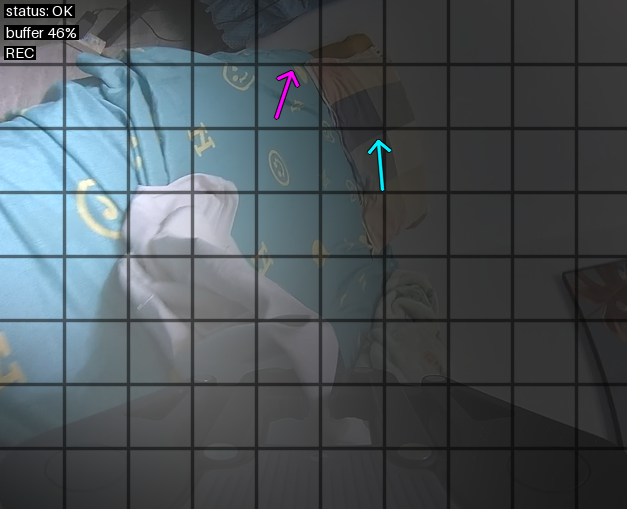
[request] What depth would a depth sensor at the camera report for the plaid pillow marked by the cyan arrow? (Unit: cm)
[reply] Approx. 109.8 cm.
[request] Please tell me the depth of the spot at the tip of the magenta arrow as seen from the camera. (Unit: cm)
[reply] Approx. 76.9 cm.
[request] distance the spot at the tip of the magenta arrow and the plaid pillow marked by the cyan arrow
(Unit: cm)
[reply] Approx. 44.1 cm.
